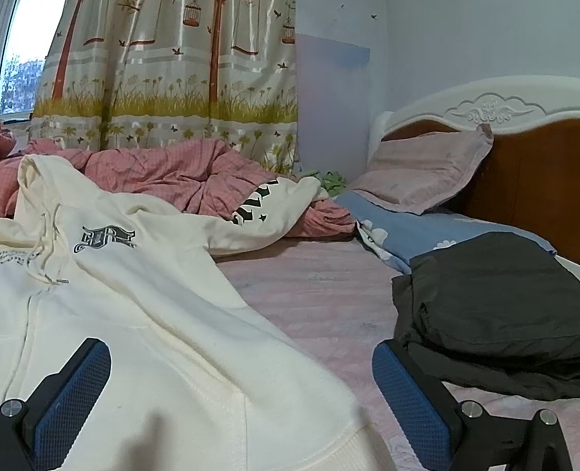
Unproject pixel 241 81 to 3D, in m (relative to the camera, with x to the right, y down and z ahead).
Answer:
(-0.185, -0.654, 1.215)

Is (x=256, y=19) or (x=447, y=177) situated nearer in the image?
(x=447, y=177)

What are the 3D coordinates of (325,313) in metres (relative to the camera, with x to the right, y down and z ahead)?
(0.045, 0.096, 0.386)

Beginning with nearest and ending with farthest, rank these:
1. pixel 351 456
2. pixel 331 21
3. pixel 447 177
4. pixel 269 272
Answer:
pixel 351 456
pixel 269 272
pixel 447 177
pixel 331 21

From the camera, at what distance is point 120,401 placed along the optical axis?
0.149 meters

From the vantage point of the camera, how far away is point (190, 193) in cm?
70.1

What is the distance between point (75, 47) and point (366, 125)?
1.415 m

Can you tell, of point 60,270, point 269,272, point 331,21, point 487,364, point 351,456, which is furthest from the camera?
point 331,21

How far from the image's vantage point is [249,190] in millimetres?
693

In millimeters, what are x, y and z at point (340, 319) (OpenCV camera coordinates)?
(63, 101, 372)

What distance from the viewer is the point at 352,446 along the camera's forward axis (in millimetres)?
138

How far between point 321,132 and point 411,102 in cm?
46.0

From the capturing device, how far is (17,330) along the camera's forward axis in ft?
0.643

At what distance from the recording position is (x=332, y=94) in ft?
4.669

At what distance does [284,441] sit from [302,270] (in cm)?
38.4

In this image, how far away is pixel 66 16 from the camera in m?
0.902

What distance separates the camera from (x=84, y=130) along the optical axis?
3.419ft

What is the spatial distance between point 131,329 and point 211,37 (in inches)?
52.27

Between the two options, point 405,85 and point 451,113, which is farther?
point 405,85

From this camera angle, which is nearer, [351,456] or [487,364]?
[351,456]

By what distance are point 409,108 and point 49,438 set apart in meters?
1.476

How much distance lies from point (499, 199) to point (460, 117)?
0.335m

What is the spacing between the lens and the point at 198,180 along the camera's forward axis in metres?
0.816
